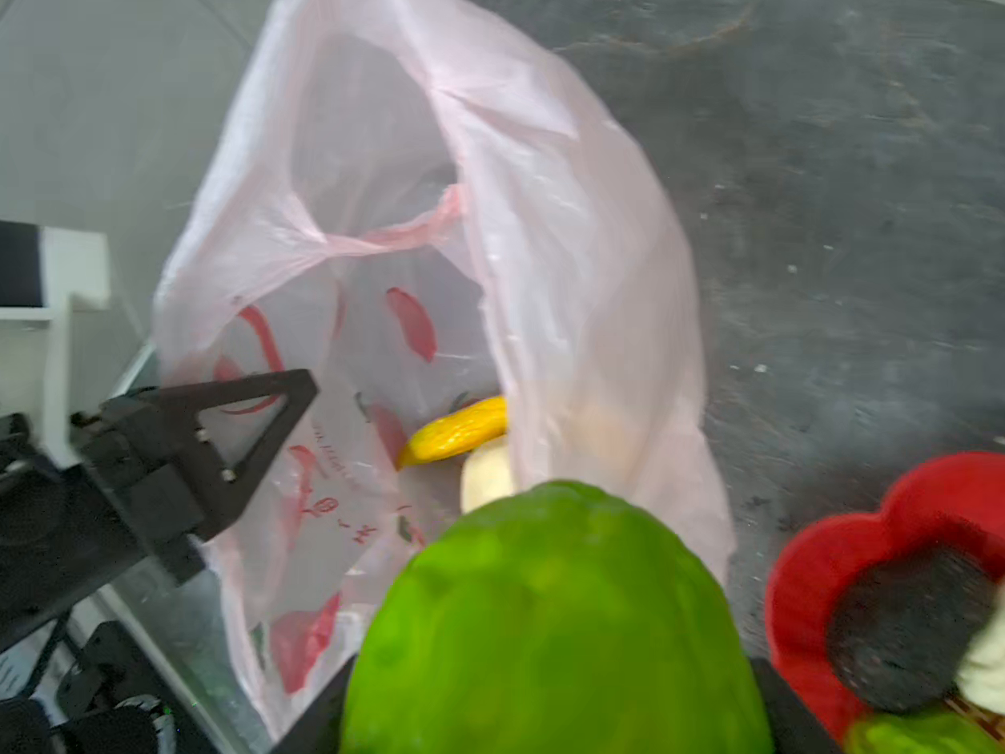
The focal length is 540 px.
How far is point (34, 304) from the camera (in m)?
0.206
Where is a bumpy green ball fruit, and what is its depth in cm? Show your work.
Pixel: (545, 600)
Edges: (355, 667), (748, 667)
Span in pixels = 748 - 355 = 393 px
True span ≈ 5.5 cm
Distance = focal length · true span / span in pixels = 540 · 5.5 / 393 = 7.6 cm
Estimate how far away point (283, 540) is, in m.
0.288
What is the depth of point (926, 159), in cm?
36.5
